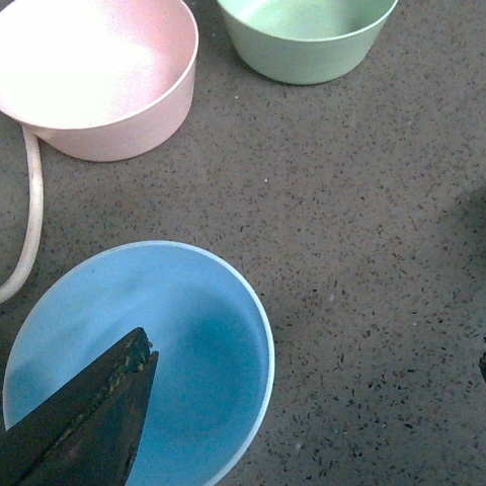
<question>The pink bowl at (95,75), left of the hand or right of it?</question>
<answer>Left, judging by the image.</answer>
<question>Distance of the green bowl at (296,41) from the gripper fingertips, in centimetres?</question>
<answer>The green bowl at (296,41) is 18.0 centimetres away.</answer>
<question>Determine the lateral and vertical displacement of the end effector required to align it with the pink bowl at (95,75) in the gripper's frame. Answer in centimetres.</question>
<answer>It's 12.6 centimetres to the left and 3.6 centimetres up.</answer>
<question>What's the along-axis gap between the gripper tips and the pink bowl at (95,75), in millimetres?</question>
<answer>That'd be 209 millimetres.</answer>
